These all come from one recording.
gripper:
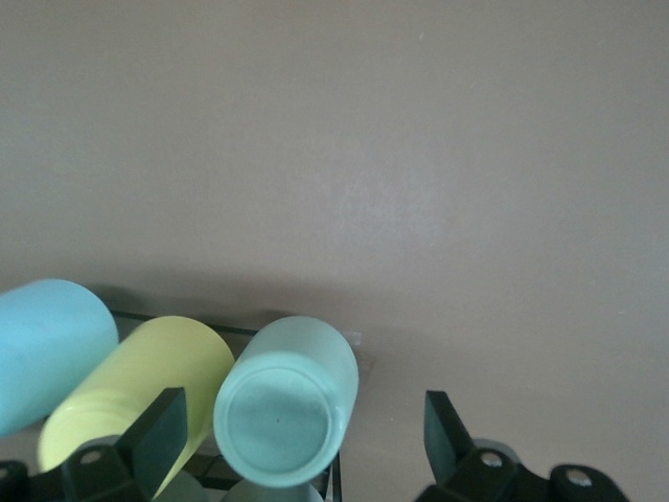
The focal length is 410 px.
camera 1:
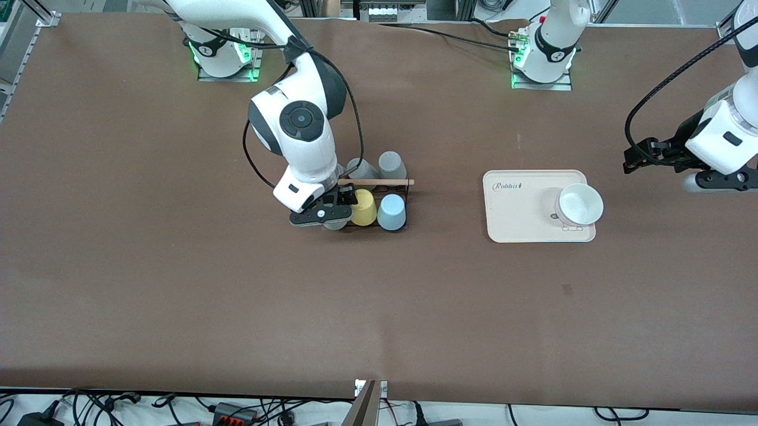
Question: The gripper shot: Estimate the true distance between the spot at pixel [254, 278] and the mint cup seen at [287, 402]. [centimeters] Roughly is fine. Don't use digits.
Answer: sixteen centimetres

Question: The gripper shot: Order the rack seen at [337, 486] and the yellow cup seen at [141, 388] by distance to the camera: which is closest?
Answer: the yellow cup

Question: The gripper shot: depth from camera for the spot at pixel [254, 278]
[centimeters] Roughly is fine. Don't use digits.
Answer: thirty-three centimetres

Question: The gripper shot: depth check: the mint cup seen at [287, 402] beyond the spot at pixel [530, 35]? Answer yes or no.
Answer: no

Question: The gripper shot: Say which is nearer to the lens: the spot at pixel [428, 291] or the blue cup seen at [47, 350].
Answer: the blue cup seen at [47, 350]

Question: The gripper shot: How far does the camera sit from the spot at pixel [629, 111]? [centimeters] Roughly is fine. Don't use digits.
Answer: thirty-three centimetres

